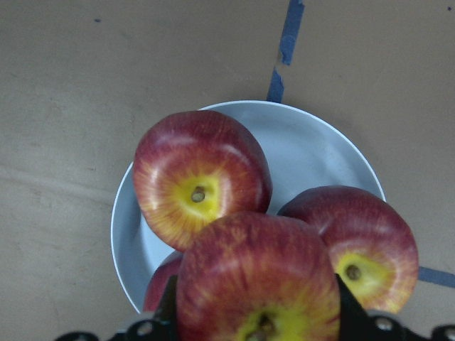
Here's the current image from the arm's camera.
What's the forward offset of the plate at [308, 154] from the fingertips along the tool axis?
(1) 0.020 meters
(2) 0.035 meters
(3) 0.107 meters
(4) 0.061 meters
4
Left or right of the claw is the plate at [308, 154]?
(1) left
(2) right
2
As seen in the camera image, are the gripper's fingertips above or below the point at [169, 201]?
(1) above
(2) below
2
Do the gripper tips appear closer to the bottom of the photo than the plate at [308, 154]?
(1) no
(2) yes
2
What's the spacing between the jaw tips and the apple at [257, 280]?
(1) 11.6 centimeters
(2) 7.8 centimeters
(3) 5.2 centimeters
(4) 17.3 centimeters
3
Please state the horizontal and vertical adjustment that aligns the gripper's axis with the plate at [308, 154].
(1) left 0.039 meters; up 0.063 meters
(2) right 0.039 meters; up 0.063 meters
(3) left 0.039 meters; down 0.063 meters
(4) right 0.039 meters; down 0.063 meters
2
